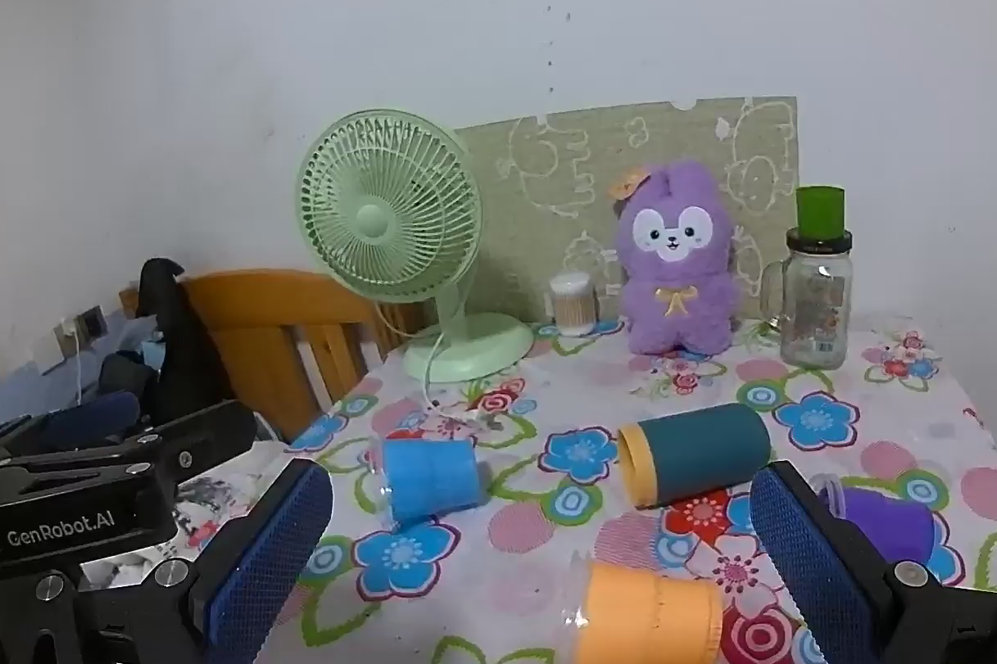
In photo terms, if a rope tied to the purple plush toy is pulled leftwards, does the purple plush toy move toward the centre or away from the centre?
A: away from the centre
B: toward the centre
B
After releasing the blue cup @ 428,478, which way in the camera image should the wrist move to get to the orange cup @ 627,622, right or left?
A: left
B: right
B
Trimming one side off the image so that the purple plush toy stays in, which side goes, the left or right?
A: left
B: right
A
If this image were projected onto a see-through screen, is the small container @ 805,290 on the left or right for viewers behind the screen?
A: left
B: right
A
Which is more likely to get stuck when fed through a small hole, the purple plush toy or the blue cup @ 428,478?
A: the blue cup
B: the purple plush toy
B
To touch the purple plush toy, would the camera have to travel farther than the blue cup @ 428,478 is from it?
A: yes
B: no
A
